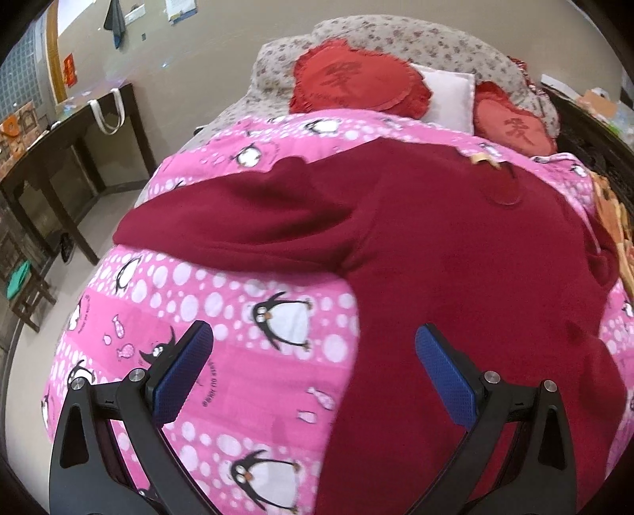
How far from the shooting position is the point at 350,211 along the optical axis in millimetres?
241

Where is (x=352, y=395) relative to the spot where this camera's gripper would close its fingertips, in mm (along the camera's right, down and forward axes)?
(28, 61, 20)

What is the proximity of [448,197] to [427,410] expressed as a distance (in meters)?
0.207

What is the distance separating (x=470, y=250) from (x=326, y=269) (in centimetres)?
14.1

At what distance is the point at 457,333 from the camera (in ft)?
0.551

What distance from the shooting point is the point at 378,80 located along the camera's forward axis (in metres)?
0.516

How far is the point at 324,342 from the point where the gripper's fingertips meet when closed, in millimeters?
66

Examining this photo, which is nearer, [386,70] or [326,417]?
[326,417]

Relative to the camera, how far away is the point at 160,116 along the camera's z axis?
1111mm

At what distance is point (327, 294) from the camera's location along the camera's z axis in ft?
0.702

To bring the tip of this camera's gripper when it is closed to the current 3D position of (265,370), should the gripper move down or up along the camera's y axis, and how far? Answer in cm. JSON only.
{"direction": "down", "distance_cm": 5.1}

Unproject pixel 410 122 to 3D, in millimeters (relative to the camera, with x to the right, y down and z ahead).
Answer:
(181, -257, 381)

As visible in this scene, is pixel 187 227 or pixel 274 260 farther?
pixel 187 227

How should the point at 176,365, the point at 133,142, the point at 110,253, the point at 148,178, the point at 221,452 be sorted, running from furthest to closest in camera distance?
the point at 148,178
the point at 133,142
the point at 110,253
the point at 221,452
the point at 176,365

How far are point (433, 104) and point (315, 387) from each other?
75.5 cm

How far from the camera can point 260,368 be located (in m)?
0.172

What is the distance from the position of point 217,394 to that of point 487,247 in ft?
0.907

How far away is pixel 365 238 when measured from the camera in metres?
0.215

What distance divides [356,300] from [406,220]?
0.091 meters

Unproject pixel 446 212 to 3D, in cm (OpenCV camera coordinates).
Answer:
(13.5, -4.7, 22.0)

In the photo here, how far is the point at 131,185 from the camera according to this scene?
1463 millimetres

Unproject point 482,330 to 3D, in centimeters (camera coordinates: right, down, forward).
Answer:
(14.4, 6.1, 16.7)

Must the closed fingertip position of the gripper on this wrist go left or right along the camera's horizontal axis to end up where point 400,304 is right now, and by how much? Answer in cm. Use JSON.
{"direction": "right", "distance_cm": 6.9}

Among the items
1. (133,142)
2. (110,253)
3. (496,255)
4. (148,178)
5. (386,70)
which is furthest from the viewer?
(148,178)

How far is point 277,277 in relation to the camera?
22.0 cm

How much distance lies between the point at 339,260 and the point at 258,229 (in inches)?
3.20
